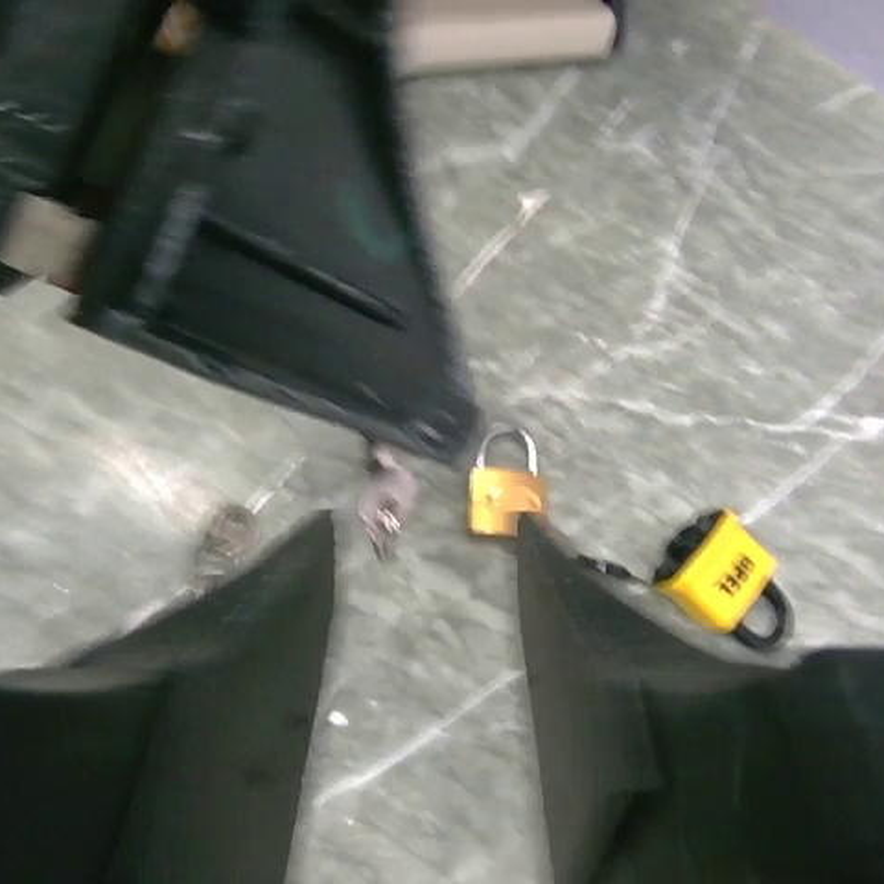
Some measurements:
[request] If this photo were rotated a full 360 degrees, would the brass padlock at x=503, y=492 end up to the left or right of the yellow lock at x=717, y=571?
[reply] left
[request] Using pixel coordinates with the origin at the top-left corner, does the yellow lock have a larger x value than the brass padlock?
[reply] yes
